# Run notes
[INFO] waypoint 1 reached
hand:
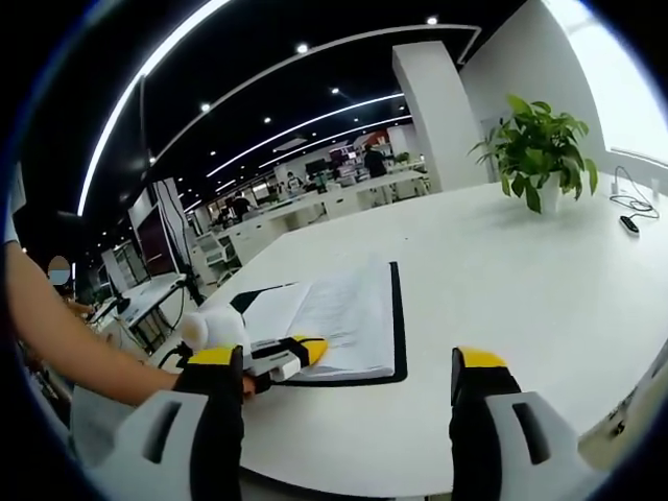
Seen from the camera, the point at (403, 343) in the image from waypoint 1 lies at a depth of 27.4cm.
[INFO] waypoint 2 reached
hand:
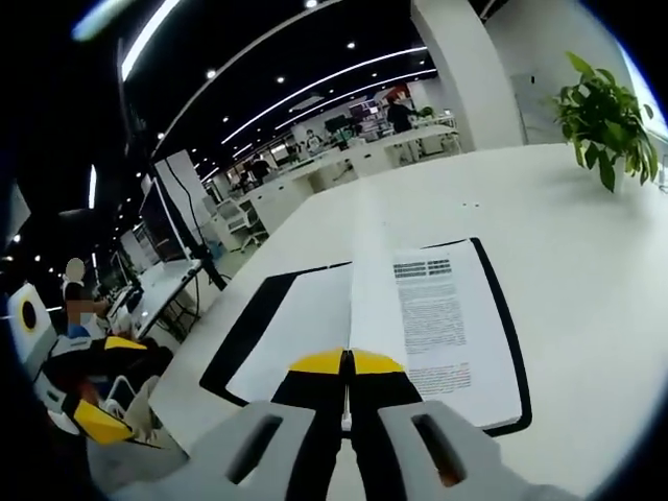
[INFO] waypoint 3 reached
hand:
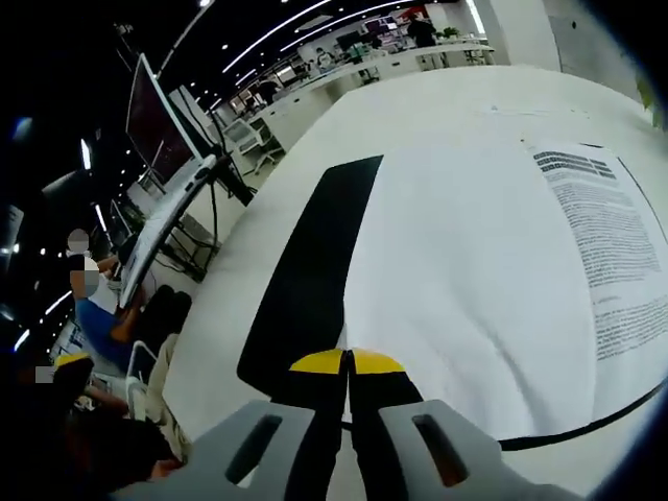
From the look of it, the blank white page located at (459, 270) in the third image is 14.3cm from the camera.
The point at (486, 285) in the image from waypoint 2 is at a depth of 24.8cm.
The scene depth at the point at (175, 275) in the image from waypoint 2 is 46.2cm.
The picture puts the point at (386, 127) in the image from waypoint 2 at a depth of 408.6cm.
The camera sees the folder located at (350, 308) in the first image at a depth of 37.5cm.
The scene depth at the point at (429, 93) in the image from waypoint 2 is 475.3cm.
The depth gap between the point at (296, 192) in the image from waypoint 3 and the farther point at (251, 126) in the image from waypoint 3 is 204.1cm.
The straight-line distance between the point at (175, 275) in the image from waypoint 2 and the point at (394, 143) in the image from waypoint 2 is 223.8cm.
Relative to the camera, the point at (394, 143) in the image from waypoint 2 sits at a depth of 205.6cm.
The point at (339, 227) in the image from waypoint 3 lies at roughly 23.8cm from the camera.
